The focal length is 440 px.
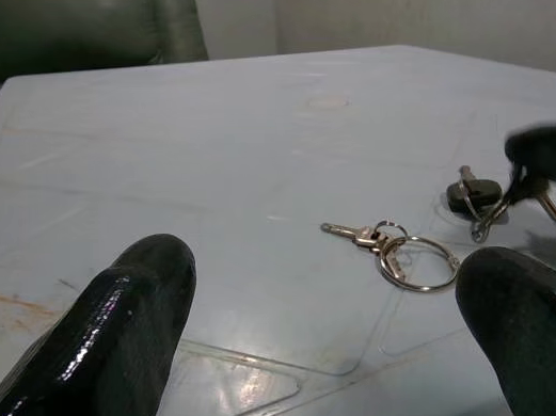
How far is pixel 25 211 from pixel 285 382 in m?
0.248

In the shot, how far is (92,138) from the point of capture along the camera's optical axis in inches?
18.47

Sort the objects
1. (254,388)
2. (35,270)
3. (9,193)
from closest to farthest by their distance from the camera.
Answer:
(254,388) → (35,270) → (9,193)

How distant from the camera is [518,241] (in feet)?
0.827

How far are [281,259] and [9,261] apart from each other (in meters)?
0.163

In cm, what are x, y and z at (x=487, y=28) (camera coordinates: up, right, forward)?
(36.7, 42.7, 88.2)

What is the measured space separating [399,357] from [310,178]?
19.0 centimetres

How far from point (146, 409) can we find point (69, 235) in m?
0.241

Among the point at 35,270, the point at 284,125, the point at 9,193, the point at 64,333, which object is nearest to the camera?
the point at 64,333

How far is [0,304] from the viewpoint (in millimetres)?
229

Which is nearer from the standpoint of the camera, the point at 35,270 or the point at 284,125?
the point at 35,270

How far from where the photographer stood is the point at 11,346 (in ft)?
0.661

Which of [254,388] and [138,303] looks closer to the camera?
[138,303]

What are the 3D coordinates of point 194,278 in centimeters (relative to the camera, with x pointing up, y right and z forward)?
(-1.7, -2.0, 10.6)

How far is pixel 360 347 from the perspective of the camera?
189 millimetres

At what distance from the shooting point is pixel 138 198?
332mm

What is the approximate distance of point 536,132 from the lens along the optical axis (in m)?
0.216

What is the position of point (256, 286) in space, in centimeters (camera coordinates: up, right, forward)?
(-4.2, -1.1, 23.1)

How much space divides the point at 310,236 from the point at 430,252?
7.2 cm

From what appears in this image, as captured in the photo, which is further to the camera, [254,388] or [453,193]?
[453,193]

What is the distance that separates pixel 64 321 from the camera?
0.067 m

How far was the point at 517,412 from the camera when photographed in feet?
0.258

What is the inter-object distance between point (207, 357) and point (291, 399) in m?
0.043
